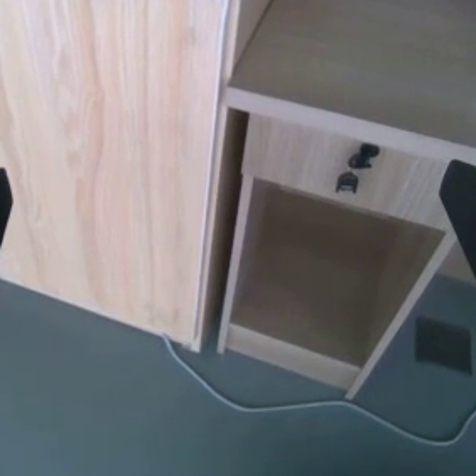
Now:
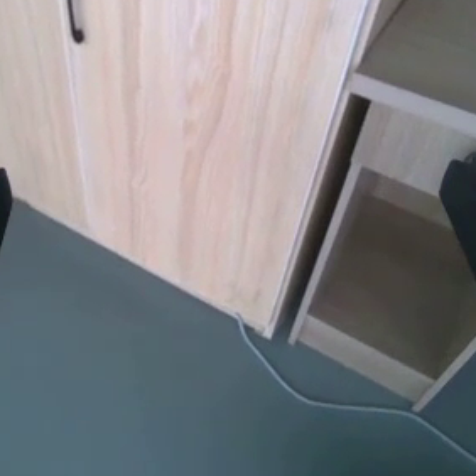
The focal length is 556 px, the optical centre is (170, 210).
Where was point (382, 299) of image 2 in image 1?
[301, 294]
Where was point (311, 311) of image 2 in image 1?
[233, 320]
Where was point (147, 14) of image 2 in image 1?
[4, 46]
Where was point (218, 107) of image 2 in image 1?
[98, 134]
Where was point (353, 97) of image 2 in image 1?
[231, 111]
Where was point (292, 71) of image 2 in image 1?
[165, 91]
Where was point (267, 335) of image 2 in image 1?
[195, 349]
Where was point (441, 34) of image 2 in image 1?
[310, 34]
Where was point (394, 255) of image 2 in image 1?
[307, 248]
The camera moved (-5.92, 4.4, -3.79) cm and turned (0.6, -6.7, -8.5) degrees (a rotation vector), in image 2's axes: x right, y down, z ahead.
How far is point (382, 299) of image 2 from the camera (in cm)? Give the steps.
In image 1: (301, 294)
Lens distortion: small
Without the rotation = (301, 294) rotated by (-0.6, 6.7, 8.5) degrees = (357, 327)
Parallax in y = 327 - 299 = 28 px
Pixels from centre = 327 - 210 = 117 px
Depth = (focal length · move down - pixels from centre · move ahead) / parallax = (556 · 4.4 - 117 · (-3.79)) / 28 = (2446.4 - (-443.43)) / 28 = 2889.83 / 28 = 103.2 cm
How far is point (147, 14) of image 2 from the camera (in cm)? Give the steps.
In image 1: (4, 46)
Lens distortion: small
Without the rotation = (4, 46) rotated by (-0.6, 6.7, 8.5) degrees = (98, 39)
Parallax in x = 98 - 147 = -49 px
Pixels from centre = 98 - 170 = -72 px
Depth = (focal length · move right - pixels from centre · move ahead) / parallax = (556 · (-5.92) - (-72) · (-3.79)) / (-49) = (-3291.52 - 272.88) / (-49) = -3564.4 / (-49) = 72.7 cm
